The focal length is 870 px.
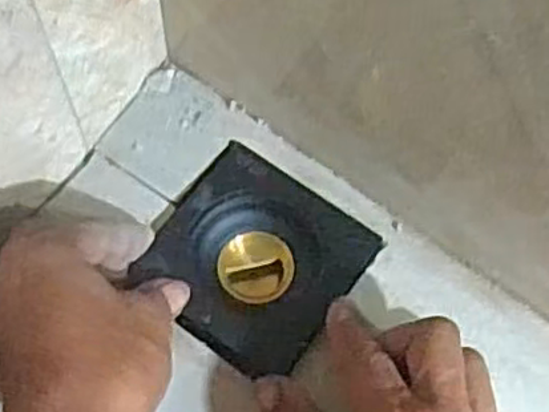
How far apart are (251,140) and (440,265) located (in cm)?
12.4

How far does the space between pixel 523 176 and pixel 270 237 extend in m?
0.158

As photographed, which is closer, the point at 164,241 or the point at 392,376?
the point at 392,376

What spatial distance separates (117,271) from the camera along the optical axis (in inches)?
17.32

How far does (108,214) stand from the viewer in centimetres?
47.0

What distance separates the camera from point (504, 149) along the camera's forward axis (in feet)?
1.184

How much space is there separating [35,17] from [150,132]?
0.134m

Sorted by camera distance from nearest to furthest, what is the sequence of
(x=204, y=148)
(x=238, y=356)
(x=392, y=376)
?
(x=392, y=376) → (x=238, y=356) → (x=204, y=148)

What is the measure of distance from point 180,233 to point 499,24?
0.220m

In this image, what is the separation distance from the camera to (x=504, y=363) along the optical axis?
17.46 inches

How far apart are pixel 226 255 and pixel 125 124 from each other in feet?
0.311

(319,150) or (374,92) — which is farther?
(319,150)

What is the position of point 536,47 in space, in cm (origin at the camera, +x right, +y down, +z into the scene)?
(8.8, -5.3, 30.1)

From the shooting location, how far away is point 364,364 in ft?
1.325

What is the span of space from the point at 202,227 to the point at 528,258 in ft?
0.554

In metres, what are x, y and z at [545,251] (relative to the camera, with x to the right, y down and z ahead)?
(0.125, 0.021, 0.403)

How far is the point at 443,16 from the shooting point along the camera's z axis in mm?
320

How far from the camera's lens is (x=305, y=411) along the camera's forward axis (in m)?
0.416

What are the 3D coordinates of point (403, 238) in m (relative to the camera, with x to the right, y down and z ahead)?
(0.069, 0.018, 0.470)

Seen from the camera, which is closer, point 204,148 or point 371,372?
point 371,372

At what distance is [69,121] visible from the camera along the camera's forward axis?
0.447 meters

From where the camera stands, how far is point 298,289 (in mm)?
464

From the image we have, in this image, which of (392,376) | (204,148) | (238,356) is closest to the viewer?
(392,376)
